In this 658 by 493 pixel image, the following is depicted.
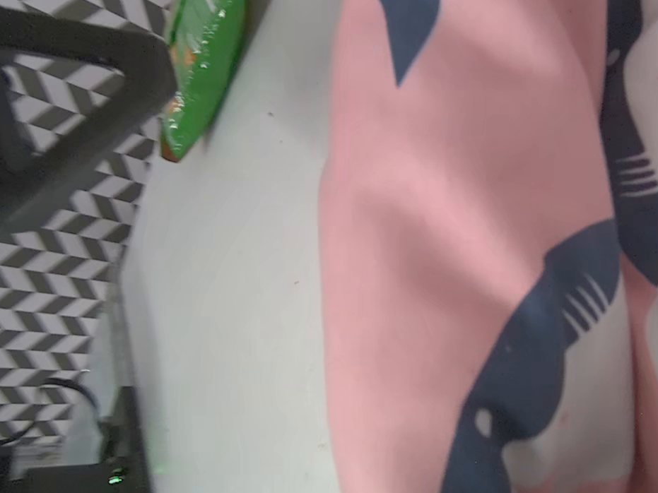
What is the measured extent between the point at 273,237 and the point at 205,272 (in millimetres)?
95

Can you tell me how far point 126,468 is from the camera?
1.327 ft

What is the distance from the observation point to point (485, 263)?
7.8 cm

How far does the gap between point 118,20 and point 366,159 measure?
54.3 centimetres

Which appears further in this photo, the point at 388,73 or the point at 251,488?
the point at 251,488

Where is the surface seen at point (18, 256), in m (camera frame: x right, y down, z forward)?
(-0.350, 0.013, 0.608)

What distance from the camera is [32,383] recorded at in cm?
72.7

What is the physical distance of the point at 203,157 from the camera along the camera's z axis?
39.6cm

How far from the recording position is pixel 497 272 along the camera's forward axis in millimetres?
77

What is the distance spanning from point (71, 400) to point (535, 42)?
0.85 m

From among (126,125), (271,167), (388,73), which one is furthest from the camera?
(271,167)

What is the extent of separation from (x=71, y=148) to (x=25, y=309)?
0.58m

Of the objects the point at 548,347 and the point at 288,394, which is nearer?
the point at 548,347

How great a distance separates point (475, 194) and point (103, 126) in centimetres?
11.9

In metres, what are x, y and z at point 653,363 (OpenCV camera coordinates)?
(0.064, 0.021, 0.084)

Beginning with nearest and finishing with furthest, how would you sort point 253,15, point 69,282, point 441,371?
point 441,371
point 253,15
point 69,282

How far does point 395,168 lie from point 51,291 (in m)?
0.66

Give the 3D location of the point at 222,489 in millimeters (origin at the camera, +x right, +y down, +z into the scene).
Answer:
(-55, 124, 264)

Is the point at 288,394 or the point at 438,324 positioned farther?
the point at 288,394

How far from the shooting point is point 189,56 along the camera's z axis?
366 millimetres

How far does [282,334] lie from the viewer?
245 mm

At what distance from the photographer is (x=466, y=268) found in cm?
7.9

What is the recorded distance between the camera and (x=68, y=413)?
79.1 centimetres
